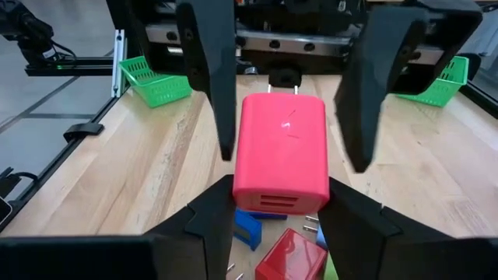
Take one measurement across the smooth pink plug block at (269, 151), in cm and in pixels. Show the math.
Physical span ≈ 2.9 cm
Edges: (237, 149), (327, 157)
Span in pixels = √((327 − 237)² + (157 − 149)²) = 90 px
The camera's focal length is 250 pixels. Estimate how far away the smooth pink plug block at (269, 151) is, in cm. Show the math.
Distance = focal length × physical span / span in pixels = 250 × 2.9 / 90 = 8.1 cm
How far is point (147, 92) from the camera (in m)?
0.470
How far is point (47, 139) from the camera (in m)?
1.717
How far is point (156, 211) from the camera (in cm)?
30.5
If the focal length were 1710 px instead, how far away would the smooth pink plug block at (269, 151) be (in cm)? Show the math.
Distance = focal length × physical span / span in pixels = 1710 × 2.9 / 90 = 55.1 cm
